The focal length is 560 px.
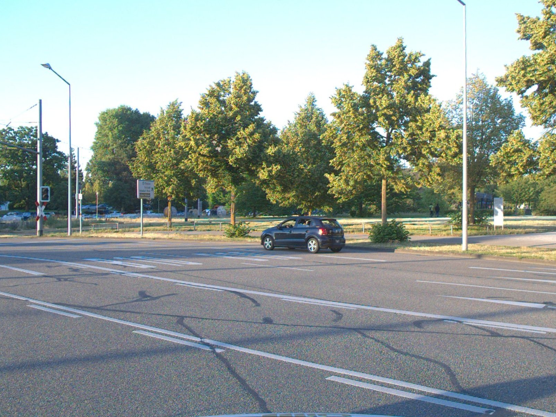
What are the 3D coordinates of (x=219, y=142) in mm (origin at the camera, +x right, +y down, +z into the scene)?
(-3470, -3714, 32978)

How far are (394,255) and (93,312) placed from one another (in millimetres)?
14464

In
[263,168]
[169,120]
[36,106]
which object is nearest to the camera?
[263,168]

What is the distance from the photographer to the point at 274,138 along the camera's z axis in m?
33.3

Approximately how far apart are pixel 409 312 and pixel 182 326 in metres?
3.58

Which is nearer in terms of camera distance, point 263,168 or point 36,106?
point 263,168

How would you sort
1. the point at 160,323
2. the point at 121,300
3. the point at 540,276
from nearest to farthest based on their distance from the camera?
the point at 160,323, the point at 121,300, the point at 540,276

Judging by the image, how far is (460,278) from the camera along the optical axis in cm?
1366

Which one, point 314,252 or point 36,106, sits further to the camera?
point 36,106

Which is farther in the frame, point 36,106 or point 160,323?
point 36,106

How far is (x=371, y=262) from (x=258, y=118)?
57.0 feet

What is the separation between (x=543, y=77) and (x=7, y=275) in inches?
701

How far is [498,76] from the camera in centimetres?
2146

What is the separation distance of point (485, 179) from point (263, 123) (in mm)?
13455

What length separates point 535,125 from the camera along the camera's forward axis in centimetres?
2167

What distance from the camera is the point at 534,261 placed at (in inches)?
750

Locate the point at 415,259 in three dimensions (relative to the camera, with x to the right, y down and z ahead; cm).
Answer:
(473, 167, 1931)

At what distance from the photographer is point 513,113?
110 feet

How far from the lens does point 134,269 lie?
49.8 feet

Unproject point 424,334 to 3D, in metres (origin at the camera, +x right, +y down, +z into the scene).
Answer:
(1.87, 1.53, 7.19)

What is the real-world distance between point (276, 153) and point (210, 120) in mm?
4252

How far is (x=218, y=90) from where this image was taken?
33920mm

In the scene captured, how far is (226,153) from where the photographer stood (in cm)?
3244
